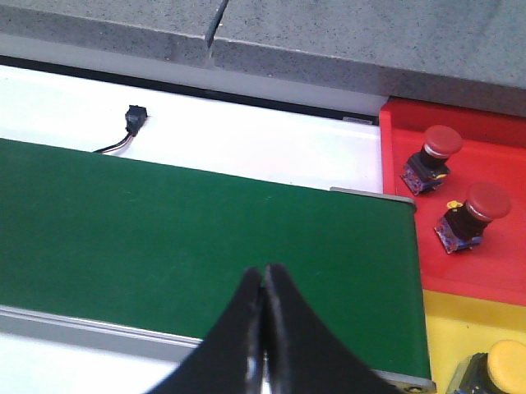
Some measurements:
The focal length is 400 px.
Q: If the red button at column 488, row 199 were shoved to the left across the picture, would it head toward the edge or the middle?
A: the middle
Q: Placing a thin print of this photo face down on a lightbox and looking down through the paper, which side would the red tray at column 490, row 271 appear on: left or right?
A: left
